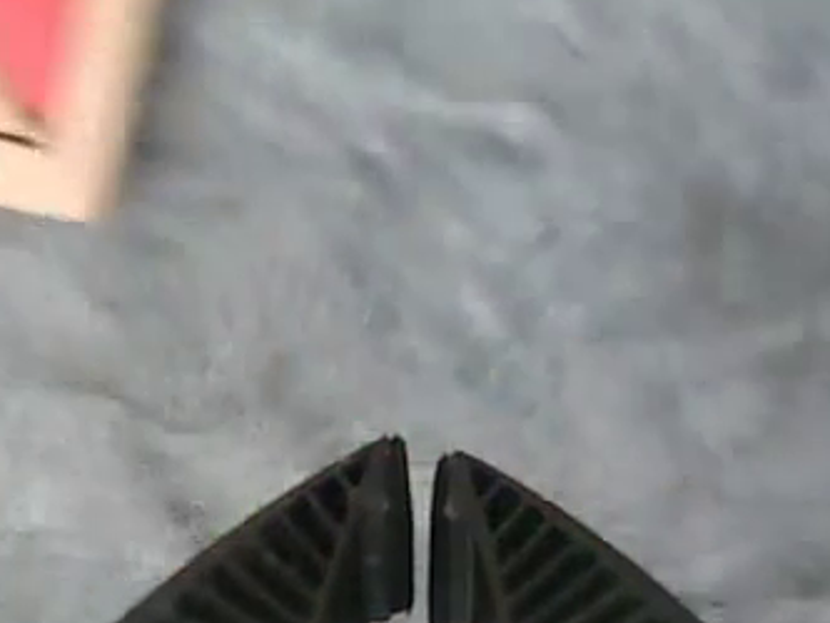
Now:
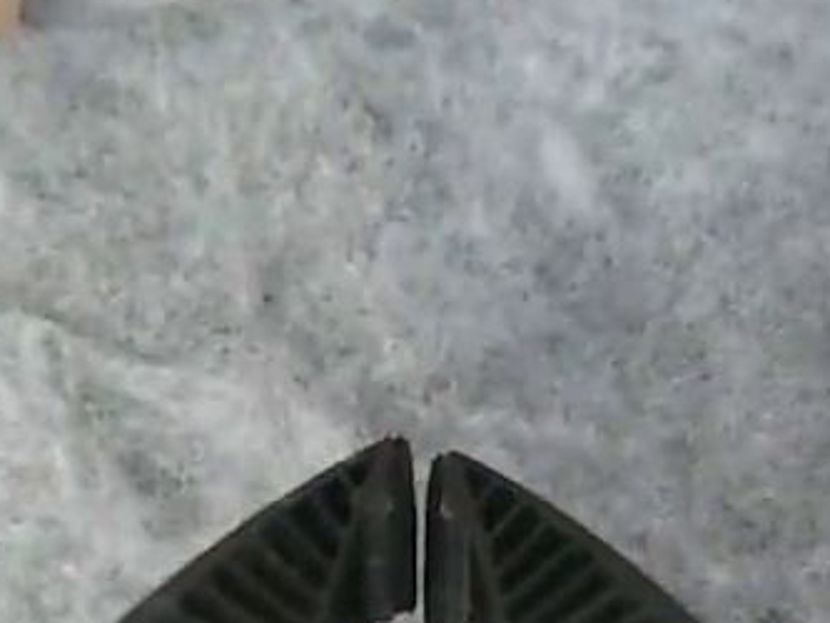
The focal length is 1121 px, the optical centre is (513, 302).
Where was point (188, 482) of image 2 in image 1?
[213, 515]
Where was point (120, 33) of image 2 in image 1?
[176, 208]
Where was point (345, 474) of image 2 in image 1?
on the gripper
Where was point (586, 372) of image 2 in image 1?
[498, 440]
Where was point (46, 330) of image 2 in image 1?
[113, 412]
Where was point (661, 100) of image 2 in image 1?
[550, 254]
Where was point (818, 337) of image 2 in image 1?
[662, 416]
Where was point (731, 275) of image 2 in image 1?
[600, 372]
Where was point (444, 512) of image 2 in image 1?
on the gripper
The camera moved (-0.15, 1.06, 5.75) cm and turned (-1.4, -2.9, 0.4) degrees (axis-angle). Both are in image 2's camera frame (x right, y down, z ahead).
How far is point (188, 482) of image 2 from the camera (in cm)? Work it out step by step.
In image 1: (213, 515)
Lens distortion: small
With the camera's turn undone = (213, 515) rotated by (1.4, 2.9, -0.4) degrees = (276, 486)
Shift in x = 276 - 188 = 88 px
Pixels from centre = 276 - 513 = -237 px
Depth = (focal length * move right - pixels from centre * move ahead) / shift = (1121 * (-0.15) - (-237) * 5.75) / 88 = (-168.15 - (-1362.75)) / 88 = 1194.6 / 88 = 13.6 cm
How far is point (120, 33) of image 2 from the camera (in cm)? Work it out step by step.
In image 1: (176, 208)
Lens distortion: small
With the camera's turn undone = (176, 208) rotated by (1.4, 2.9, -0.4) degrees = (236, 184)
Shift in y = 184 - 33 = 151 px
Pixels from centre = 184 - 302 = -118 px
Depth = (focal length * move down - pixels from centre * move ahead) / shift = (1121 * 1.06 - (-118) * 5.75) / 151 = (1188.26 - (-678.5)) / 151 = 1866.76 / 151 = 12.4 cm
